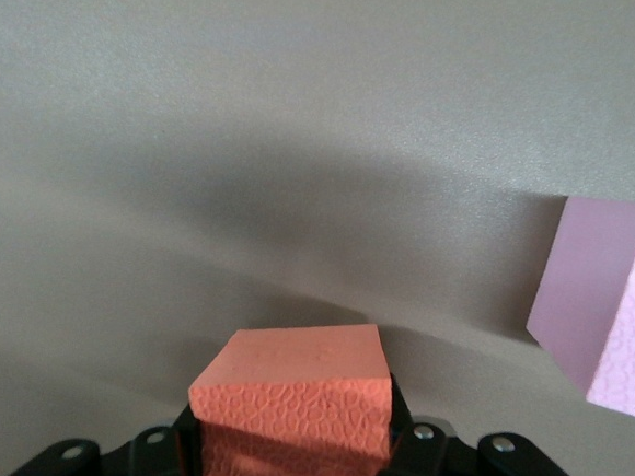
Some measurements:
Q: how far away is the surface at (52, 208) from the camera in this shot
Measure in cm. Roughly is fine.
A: I'd say 21 cm.
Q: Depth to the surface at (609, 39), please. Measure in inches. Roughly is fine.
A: The depth is 6 in.
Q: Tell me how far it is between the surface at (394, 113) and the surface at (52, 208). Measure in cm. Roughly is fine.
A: Roughly 17 cm in a straight line.
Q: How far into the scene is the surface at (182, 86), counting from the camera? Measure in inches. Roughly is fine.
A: It's about 7 in away.
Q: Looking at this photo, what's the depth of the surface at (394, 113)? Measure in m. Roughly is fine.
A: Roughly 0.18 m from the viewpoint.
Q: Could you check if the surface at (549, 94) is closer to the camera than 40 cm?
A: yes
